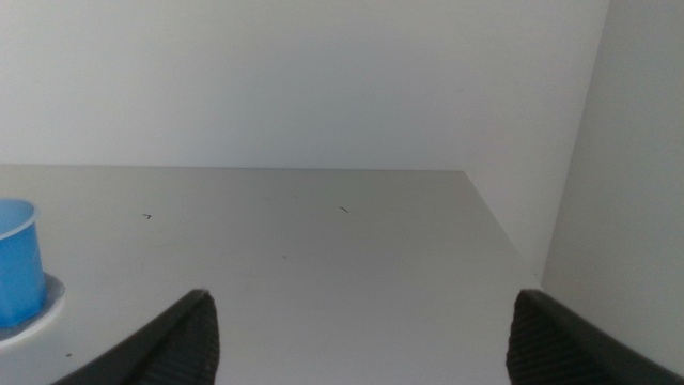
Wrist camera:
Say how far the tool tip is from the cup. Use inches.
Answer:
13.4 inches.
